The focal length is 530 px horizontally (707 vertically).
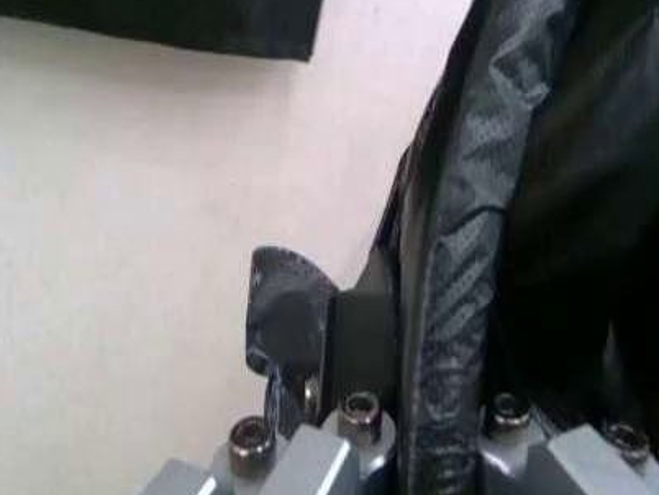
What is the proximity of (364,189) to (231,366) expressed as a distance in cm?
19.6

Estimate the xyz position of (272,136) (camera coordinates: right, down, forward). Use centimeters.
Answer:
(-4.7, -7.1, 46.4)

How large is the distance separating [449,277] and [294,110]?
1.296 feet

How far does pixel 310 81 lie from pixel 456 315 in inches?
15.65

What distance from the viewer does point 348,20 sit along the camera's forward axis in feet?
1.525

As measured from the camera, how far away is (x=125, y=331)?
0.446m

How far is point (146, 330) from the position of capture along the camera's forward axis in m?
0.459

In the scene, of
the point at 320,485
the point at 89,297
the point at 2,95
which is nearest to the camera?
the point at 320,485

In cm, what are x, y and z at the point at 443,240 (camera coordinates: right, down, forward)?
(1.9, -0.1, 8.8)

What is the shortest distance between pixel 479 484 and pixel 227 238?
1.335 ft

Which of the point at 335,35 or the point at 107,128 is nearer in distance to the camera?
the point at 107,128

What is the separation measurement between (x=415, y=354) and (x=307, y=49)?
0.367 metres

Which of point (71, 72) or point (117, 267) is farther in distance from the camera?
point (117, 267)

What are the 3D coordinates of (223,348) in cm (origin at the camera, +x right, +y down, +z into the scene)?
(-10.3, 7.5, 52.9)

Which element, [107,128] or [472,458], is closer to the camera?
[472,458]

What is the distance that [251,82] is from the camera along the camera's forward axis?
0.429 meters

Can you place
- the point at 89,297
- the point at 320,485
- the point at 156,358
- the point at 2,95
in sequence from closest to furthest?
the point at 320,485
the point at 2,95
the point at 89,297
the point at 156,358

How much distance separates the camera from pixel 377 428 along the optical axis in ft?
0.305

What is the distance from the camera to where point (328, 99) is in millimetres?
486

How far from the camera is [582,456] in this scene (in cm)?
7.6

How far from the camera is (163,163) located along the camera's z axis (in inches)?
16.07

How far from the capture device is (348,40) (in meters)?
0.474

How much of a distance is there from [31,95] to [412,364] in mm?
324
